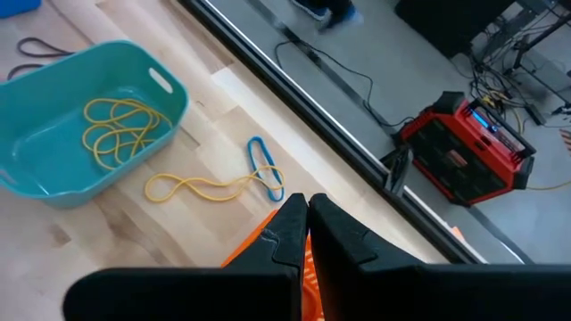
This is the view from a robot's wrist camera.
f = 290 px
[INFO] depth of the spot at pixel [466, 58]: 2.3 m
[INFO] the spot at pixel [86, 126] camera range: 0.3 m
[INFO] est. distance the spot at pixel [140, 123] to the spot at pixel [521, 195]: 2.3 m
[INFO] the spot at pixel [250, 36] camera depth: 1.6 m
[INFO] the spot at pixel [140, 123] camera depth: 0.3 m
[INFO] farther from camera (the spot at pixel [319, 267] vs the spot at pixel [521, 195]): the spot at pixel [521, 195]
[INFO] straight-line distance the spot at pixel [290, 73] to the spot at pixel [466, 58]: 1.6 m
